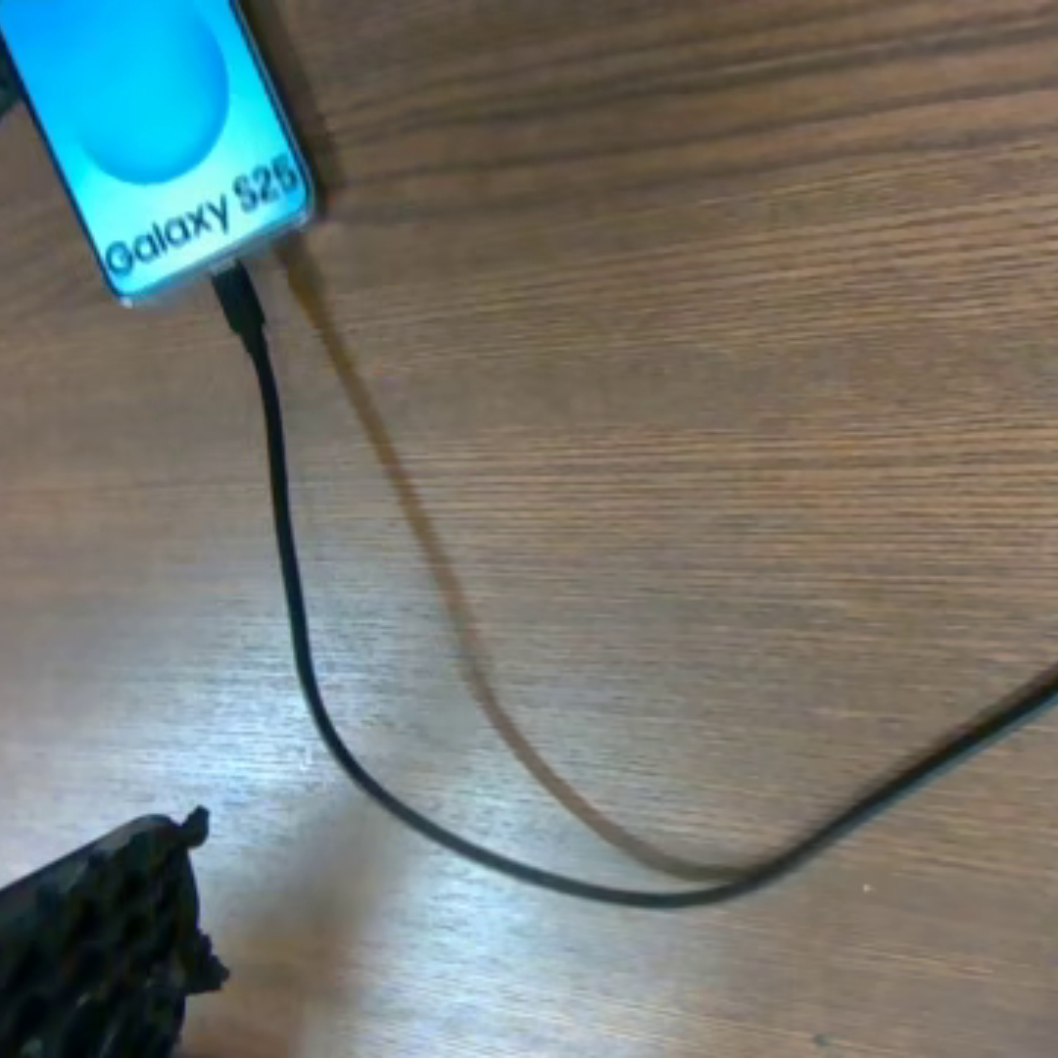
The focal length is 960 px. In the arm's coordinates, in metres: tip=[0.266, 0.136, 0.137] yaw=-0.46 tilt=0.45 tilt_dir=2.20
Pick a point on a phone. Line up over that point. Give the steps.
Phone: at (157, 116)
Where the gripper would land: (899, 547)
Gap right in the image ≈ -0.200 m
Gap up in the image ≈ 0.104 m
Image right, in the arm's axes = (cos(yaw), sin(yaw)) = (cos(-0.46), sin(-0.46)) = (0.896, -0.444)
Image up, in the arm's axes = (-sin(yaw), cos(yaw)) = (0.444, 0.896)
Move = gap right × image right + gap up × image up = -0.200 × (0.896, -0.444) + 0.104 × (0.444, 0.896) = (-0.133, 0.182) m
Target = tip + move = (0.266, 0.136) + (-0.133, 0.182) = (0.133, 0.318) m
Length of the move = √((-0.133)² + 0.182²) = 0.225 m
Lined up before moving (within 0.02 m)? 0.225 ≥ 0.02, so no
